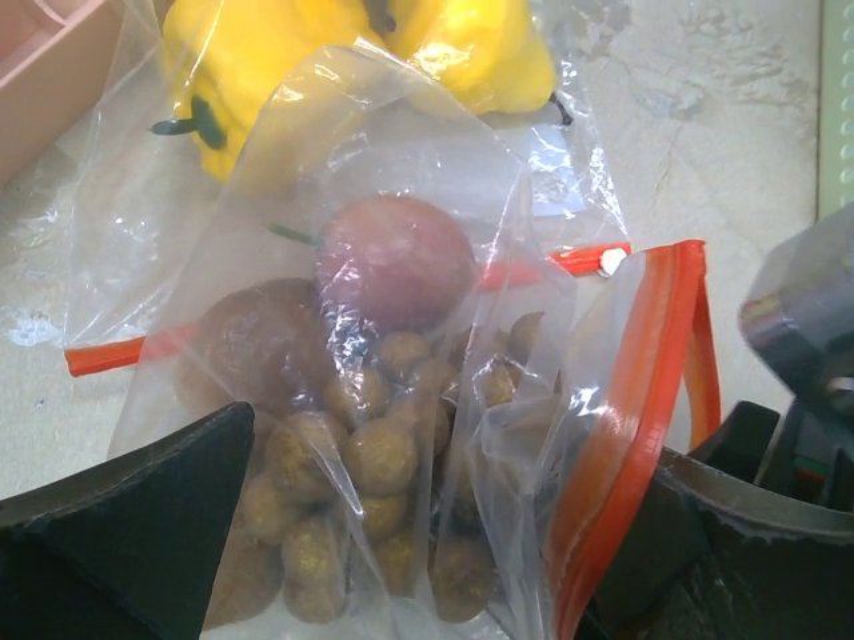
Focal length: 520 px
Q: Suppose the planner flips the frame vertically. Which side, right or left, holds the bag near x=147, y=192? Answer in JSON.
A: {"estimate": "left"}
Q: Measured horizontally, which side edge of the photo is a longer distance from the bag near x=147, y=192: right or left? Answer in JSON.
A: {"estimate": "right"}
